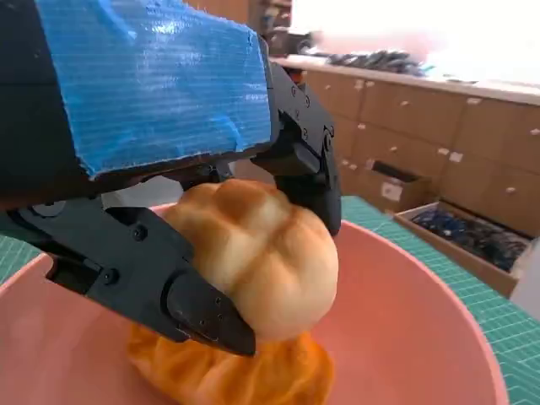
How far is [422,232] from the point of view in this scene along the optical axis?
4.718 feet

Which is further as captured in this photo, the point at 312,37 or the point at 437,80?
the point at 312,37

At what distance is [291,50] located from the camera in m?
3.219

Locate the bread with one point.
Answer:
(252, 253)

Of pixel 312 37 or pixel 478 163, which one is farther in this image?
pixel 312 37

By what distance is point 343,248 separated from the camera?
221 millimetres

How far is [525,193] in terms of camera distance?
4.800 feet

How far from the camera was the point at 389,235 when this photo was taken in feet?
1.368

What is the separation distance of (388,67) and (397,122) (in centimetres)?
56.3

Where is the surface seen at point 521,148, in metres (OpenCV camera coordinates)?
(1.122, -0.251, 1.454)

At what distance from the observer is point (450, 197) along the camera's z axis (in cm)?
176.3

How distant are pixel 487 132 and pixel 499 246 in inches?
21.51

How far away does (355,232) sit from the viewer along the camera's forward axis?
8.33 inches

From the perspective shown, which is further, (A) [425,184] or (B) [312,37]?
(B) [312,37]

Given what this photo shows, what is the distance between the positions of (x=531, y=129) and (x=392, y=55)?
1171 mm

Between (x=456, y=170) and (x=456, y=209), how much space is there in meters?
0.205

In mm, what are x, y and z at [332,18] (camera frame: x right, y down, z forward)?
(556, -1625, 2861)

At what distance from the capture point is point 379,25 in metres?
2.471
